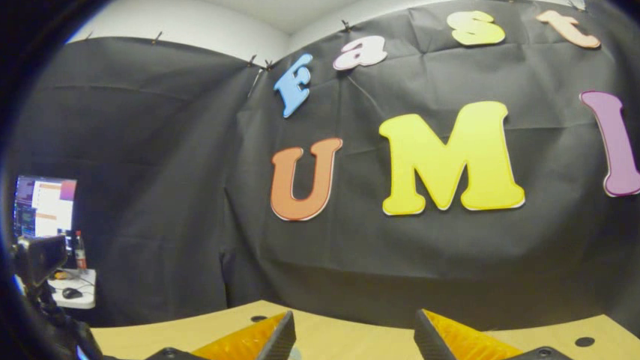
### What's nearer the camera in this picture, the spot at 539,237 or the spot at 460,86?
the spot at 539,237

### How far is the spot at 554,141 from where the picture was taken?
34.7 cm

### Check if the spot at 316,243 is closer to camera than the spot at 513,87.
no

